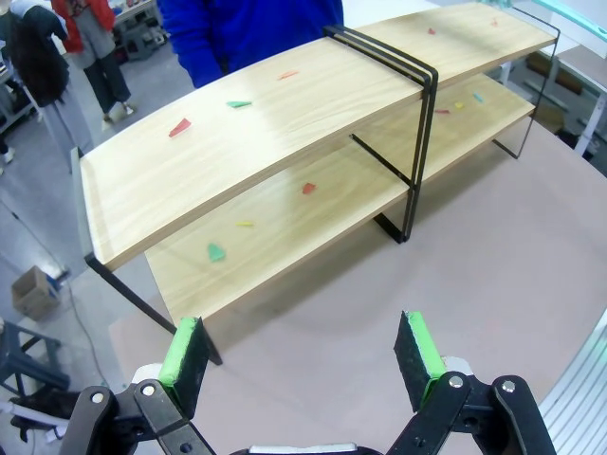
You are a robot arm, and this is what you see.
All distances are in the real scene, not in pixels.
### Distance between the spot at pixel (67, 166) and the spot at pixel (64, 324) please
1.47 m

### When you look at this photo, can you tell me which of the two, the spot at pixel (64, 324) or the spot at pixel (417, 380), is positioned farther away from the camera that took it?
the spot at pixel (64, 324)

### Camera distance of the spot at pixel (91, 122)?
2.67 m

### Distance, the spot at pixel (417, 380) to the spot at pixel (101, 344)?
1.79 m

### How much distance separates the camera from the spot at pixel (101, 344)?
1.47 m

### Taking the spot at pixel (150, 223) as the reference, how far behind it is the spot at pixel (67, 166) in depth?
2.05 m

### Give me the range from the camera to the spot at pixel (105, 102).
2.43 m

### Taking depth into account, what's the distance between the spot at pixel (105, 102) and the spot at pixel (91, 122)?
0.40 m

